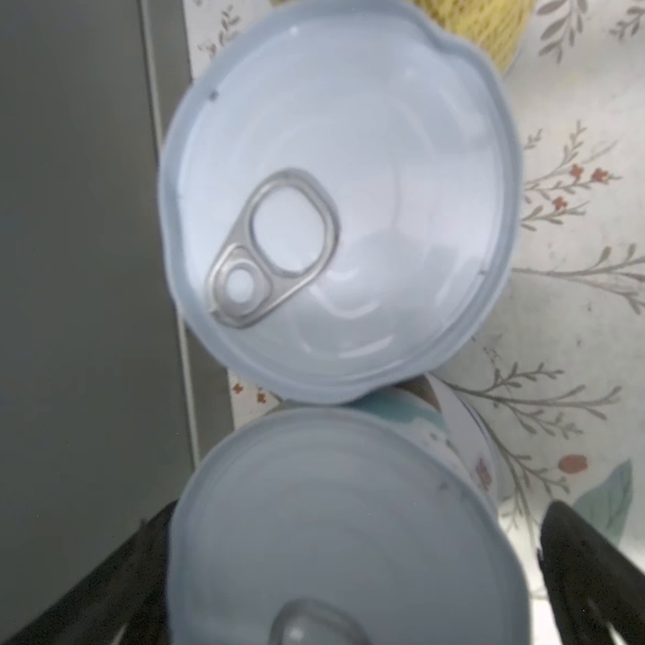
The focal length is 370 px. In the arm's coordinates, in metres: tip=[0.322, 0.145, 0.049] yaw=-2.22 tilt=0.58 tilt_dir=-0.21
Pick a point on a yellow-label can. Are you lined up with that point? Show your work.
Yellow-label can: at (478, 14)
Going straight down, the gripper lands at: (364, 522)
Gap right in the image ≈ 0.031 m
Gap up in the image ≈ 0.114 m
Image right, in the arm's axes = (cos(yaw), sin(yaw)) = (cos(-2.22), sin(-2.22)) = (-0.605, -0.797)
Image up, in the arm's axes = (-sin(yaw), cos(yaw)) = (0.797, -0.605)
Move = gap right × image right + gap up × image up = 0.031 × (-0.605, -0.797) + 0.114 × (0.797, -0.605) = (0.072, -0.094) m
New position = tip + move = (0.322, 0.145) + (0.072, -0.094) = (0.394, 0.051) m
Length of the move = √(0.072² + (-0.094)²) = 0.118 m
Lined up (within 0.02 m)? 0.118 ≥ 0.02, so no
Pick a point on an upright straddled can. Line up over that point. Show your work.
Upright straddled can: at (345, 533)
Going straight down, the gripper lands at: (364, 522)
Gap right in the image ≈ 0.003 m
Gap up in the image ≈ 0.009 m (measured parallel to the ground, though from here the point appears below the landing spot)
Image right, in the arm's axes = (cos(yaw), sin(yaw)) = (cos(-2.22), sin(-2.22)) = (-0.605, -0.797)
Image up, in the arm's axes = (-sin(yaw), cos(yaw)) = (0.797, -0.605)
Move = gap right × image right + gap up × image up = 0.003 × (-0.605, -0.797) + 0.009 × (0.797, -0.605) = (0.005, -0.008) m
New position = tip + move = (0.322, 0.145) + (0.005, -0.008) = (0.327, 0.137) m
Length of the move = √(0.005² + (-0.008)²) = 0.009 m
Already lined up (within 0.02 m)? 0.009 < 0.02, so yes
